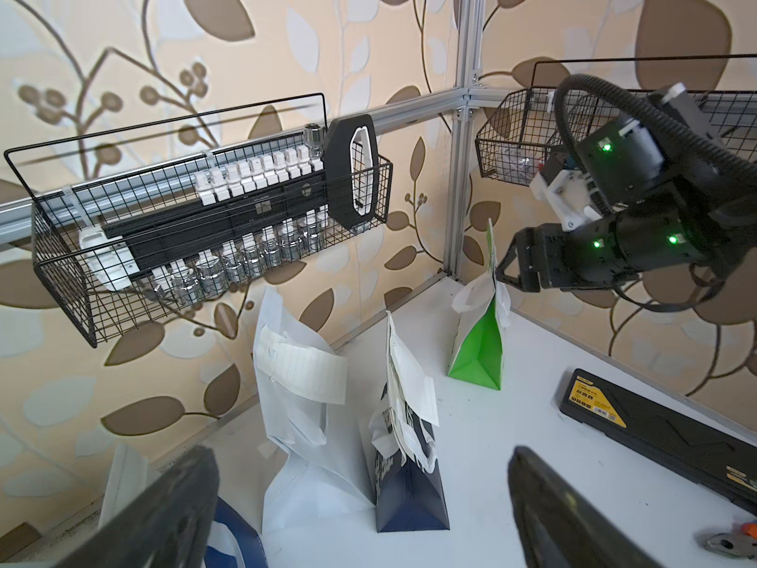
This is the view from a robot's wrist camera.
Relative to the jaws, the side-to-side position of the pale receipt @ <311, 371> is 7.1 cm to the left.
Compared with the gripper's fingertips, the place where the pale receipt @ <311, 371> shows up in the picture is higher.
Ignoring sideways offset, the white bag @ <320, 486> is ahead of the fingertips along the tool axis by 21.5 cm.
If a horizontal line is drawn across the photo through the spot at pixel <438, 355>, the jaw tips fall below it.
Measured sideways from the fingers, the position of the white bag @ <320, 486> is 5.8 cm to the left.
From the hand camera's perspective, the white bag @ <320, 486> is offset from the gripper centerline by 35.1 cm down.
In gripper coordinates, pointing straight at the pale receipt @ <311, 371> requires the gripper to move down.
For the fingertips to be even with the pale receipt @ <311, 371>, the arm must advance 28.1 cm.
